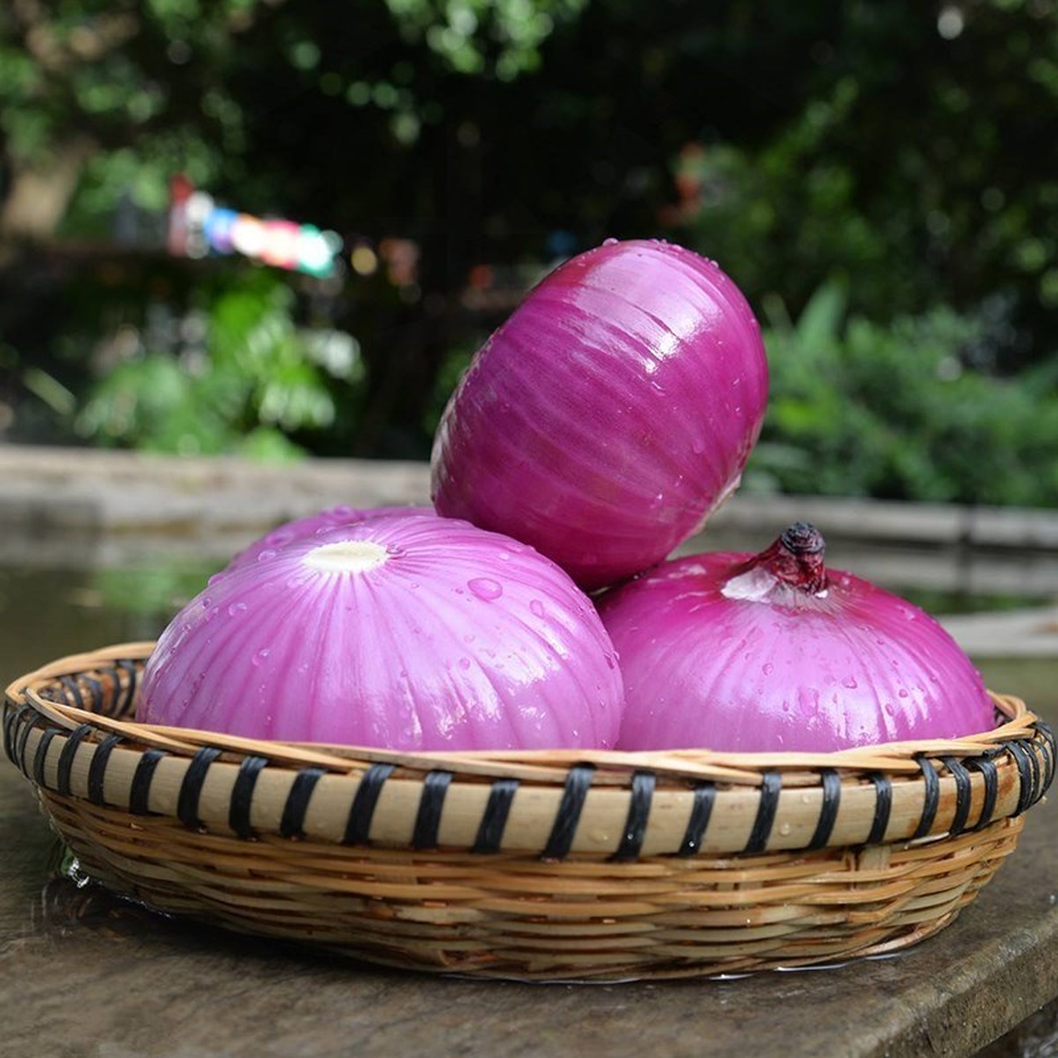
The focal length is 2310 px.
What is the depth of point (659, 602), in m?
0.494
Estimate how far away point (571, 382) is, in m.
0.492
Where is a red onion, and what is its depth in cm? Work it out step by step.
Position in the image: (392, 646)
Opposite edges: (158, 646), (610, 646)
Span in the image = 610 − 158 = 452 px
True span ≈ 8.7 cm
Depth = focal length × true span ÷ span in the image = 2310 × 8.7 ÷ 452 = 44.5 cm
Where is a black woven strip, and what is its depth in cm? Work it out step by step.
Position in the image: (569, 812)
Opposite edges: (553, 858), (585, 765)
Span in the image = √((585 − 553)² + (858 − 765)²) = 98 px
True span ≈ 1.8 cm
Depth = focal length × true span ÷ span in the image = 2310 × 1.8 ÷ 98 = 42.4 cm
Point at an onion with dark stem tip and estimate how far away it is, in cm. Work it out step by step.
Position in the image: (784, 657)
Opposite edges: (610, 634), (983, 684)
Span in the image = √((983 − 610)² + (684 − 634)²) = 376 px
True span ≈ 7.7 cm
Depth = focal length × true span ÷ span in the image = 2310 × 7.7 ÷ 376 = 47.3 cm
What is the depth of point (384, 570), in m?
0.457
